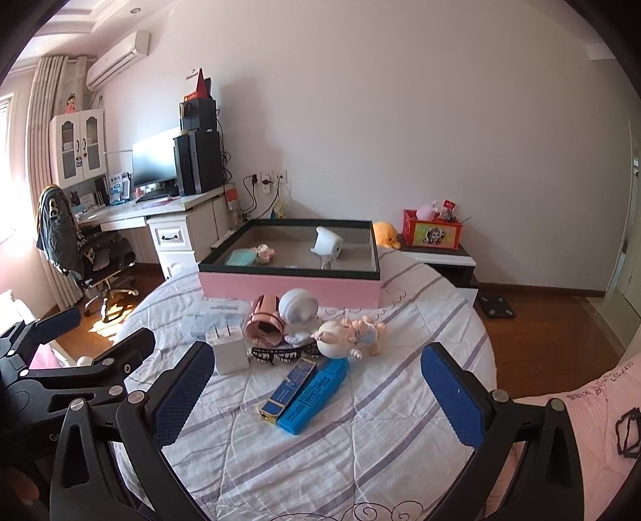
Along the optical axis, the white holder at (327, 241) is offset behind the rose-gold cup at (265, 321) by 18.3 cm.
From where the picture was taken, the pig doll at (347, 333) is about 24.1 cm away.
The red box at (433, 233) lies at roughly 127.2 cm from the camera.
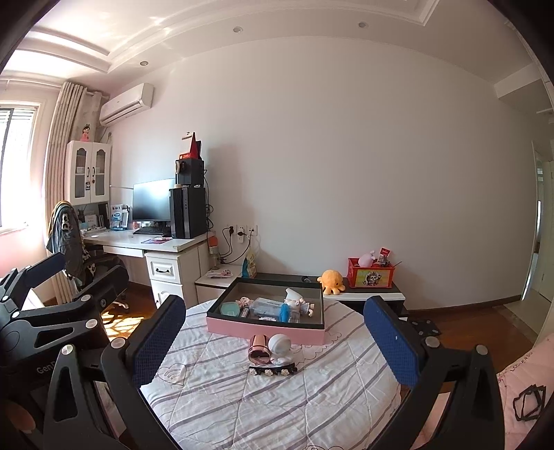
From where the picture was taken, the pink box at (266, 331) is about 45.6 cm away.
The striped cloth at (242, 397) lies at roughly 29.1 cm from the camera.
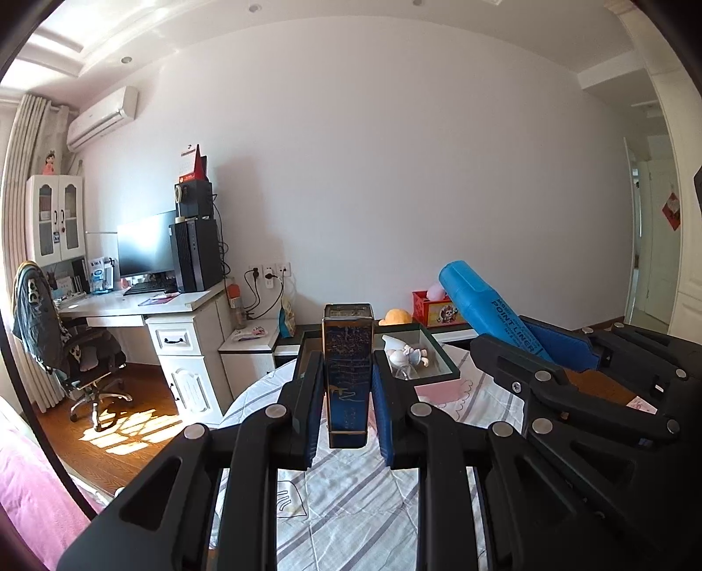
From where the picture was taken, the striped white cloth at (351, 505) is about 23.7 cm away.
The white desk at (167, 308) lies at roughly 105.9 cm from the camera.
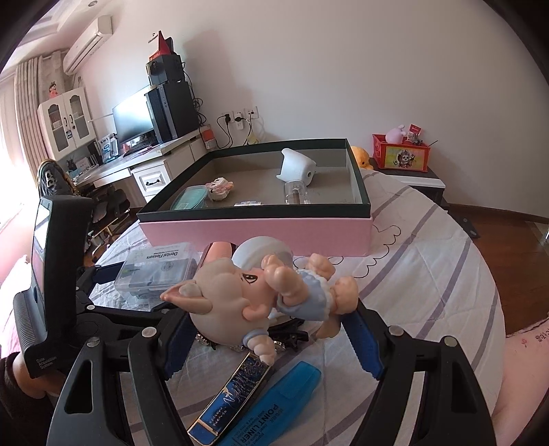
From where the picture was taken, the striped bedspread at (429, 274) is about 15.9 cm away.
The dark blue flat case at (230, 398) lies at roughly 10.5 cm from the camera.
